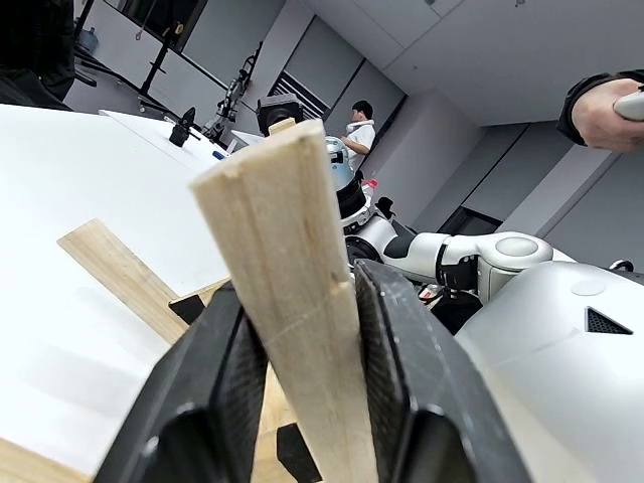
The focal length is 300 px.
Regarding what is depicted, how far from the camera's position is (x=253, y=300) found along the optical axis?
0.067 m

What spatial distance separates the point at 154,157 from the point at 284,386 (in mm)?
811

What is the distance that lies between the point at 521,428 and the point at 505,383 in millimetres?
29

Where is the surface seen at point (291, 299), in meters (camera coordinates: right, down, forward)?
(-0.007, 0.009, 0.067)

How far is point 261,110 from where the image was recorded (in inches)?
10.67

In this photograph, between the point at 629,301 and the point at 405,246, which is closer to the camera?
the point at 629,301

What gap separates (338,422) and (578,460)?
16.4 cm

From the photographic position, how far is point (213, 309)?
7.0 cm

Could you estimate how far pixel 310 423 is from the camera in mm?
91

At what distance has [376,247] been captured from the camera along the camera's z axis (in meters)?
0.389

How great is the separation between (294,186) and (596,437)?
21.7cm

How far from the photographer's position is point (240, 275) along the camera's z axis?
6.5cm

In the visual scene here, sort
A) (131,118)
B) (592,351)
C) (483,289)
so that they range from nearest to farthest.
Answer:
(592,351) → (483,289) → (131,118)

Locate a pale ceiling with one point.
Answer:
[453, 40]

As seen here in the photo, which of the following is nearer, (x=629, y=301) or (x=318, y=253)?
(x=318, y=253)

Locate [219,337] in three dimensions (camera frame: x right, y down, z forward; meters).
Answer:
(-0.021, 0.016, 0.062)

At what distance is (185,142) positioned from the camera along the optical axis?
1031 millimetres

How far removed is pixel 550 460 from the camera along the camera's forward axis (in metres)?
0.173
